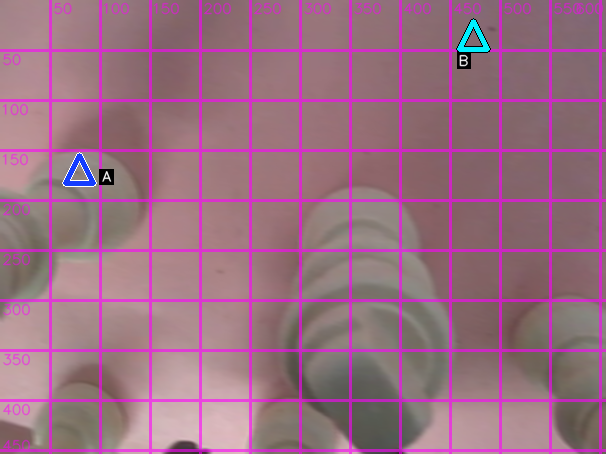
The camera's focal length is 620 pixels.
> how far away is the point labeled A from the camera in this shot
Roughly 3.7 inches from the viewpoint.
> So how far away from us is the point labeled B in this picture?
I'd estimate 3.7 inches.
